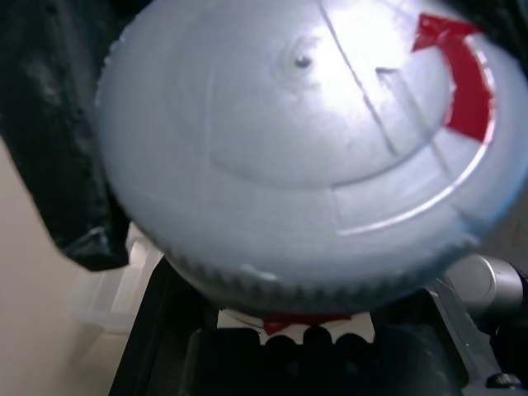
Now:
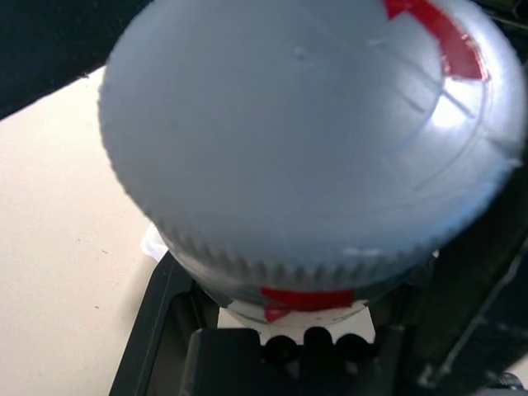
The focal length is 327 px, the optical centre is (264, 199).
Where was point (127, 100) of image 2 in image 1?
out of view
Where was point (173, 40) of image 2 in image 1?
out of view
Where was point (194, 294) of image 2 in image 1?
on the gripper
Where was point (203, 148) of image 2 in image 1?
out of view
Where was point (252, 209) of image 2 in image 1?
out of view
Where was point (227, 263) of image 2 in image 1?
on the gripper
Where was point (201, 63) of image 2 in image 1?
out of view
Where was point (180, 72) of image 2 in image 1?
out of view
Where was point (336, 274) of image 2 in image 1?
on the gripper
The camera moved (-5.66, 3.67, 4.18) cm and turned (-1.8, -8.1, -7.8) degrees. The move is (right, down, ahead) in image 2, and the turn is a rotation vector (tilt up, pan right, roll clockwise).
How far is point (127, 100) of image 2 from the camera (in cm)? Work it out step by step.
In image 1: out of view, so can't triangulate
Depth by eye ≈ 5.2 cm
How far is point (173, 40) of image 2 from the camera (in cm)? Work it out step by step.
In image 1: out of view, so can't triangulate
Depth by eye ≈ 5.4 cm
